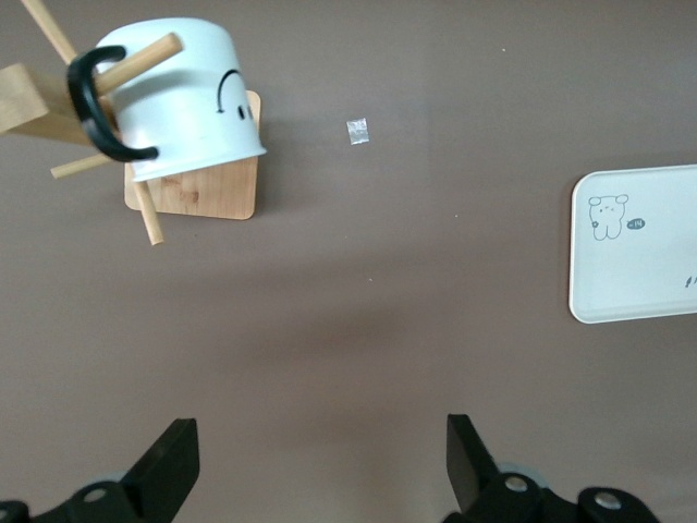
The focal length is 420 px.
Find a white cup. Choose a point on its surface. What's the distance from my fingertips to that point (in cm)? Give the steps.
Where the fingertips would meet: pixel (325, 425), depth ≈ 16.4 cm
White cup: pixel (185, 119), depth ≈ 24.9 cm
Ahead = object depth - fingertip depth = 24.9 - 16.4 = 8.5 cm
Right of the fingertips ≈ -8.8 cm
Down from the fingertips ≈ -15.0 cm
Distance = √(ahead² + right² + down²) = √(8.5² + (-8.8)² + (-15.0)²) = 19.4 cm
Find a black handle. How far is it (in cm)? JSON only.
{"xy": [81, 82], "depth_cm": 21.6}
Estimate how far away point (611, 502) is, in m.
0.094
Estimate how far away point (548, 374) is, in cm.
63.6
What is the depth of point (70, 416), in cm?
58.3
